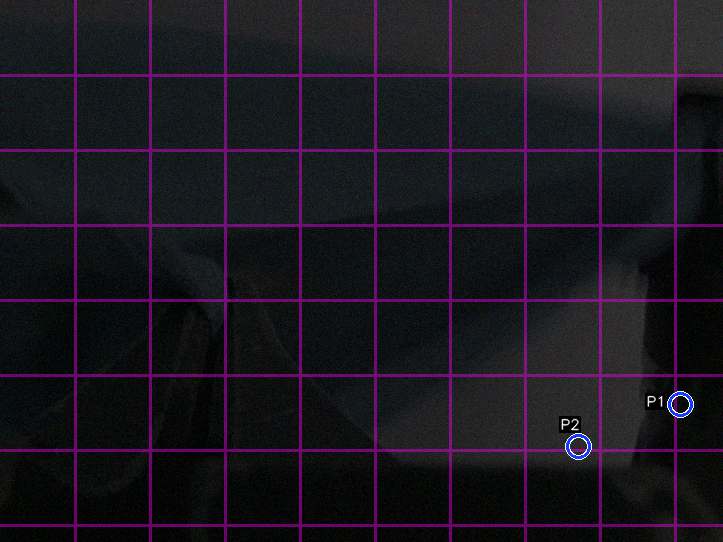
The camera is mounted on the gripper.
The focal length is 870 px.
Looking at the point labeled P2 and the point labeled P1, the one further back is the point labeled P2.
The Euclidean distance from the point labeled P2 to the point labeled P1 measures 39.7 cm.
